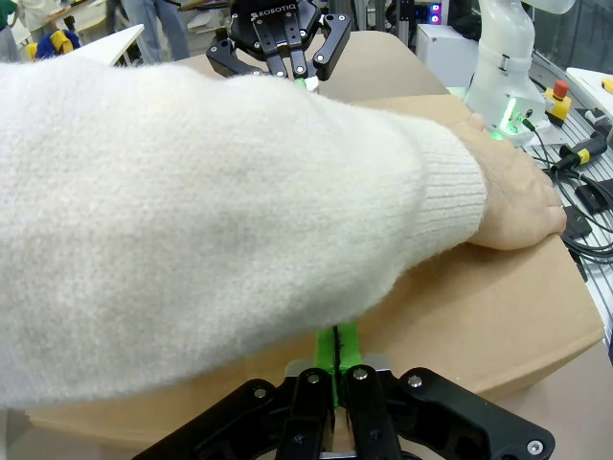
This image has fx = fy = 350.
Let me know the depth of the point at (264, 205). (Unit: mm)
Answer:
84mm
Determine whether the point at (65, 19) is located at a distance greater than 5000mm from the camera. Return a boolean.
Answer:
false
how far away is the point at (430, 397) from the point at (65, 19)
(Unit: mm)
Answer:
4082mm
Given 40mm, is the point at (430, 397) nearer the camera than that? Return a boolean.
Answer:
false
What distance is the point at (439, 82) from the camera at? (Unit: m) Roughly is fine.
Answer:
0.50m
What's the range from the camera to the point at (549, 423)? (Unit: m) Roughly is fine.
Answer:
0.20m
